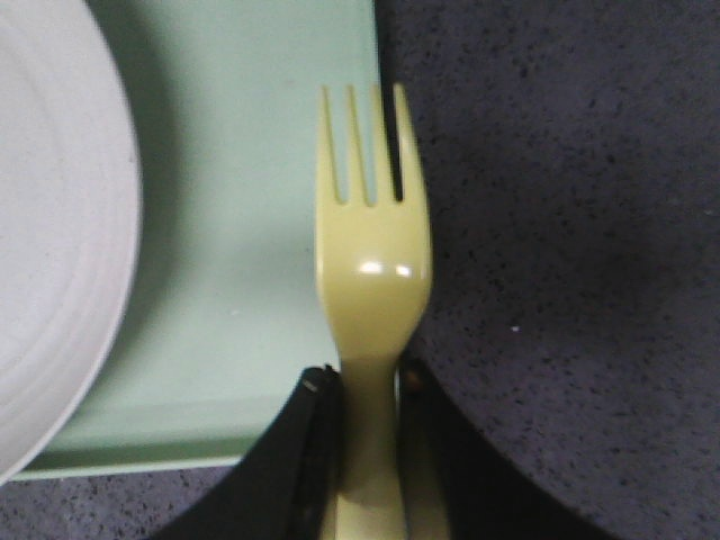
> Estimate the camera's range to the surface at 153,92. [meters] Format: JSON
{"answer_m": 0.199}
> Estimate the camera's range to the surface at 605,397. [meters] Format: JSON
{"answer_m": 0.204}
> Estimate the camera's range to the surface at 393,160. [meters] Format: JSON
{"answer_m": 0.138}
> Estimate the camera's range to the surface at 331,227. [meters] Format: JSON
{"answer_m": 0.122}
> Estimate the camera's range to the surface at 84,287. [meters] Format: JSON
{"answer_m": 0.199}
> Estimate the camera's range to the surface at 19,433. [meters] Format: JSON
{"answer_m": 0.188}
